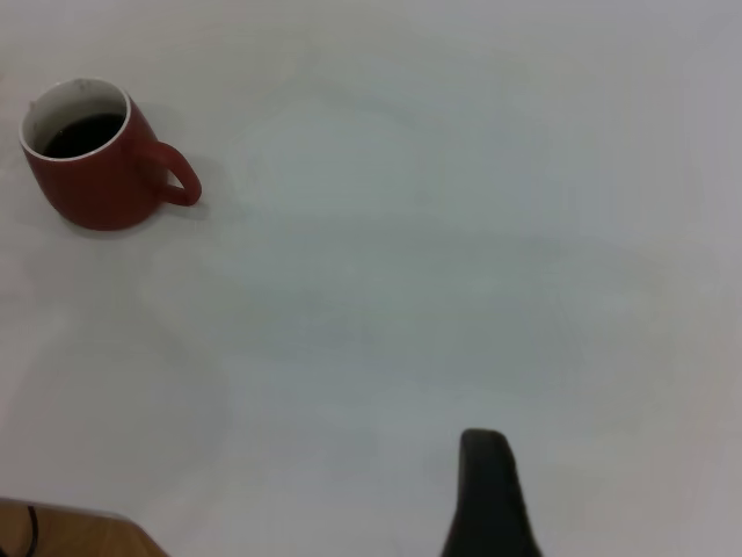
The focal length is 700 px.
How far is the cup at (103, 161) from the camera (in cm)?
55.6
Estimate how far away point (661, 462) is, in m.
0.48
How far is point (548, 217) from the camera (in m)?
0.59
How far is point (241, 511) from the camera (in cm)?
46.6
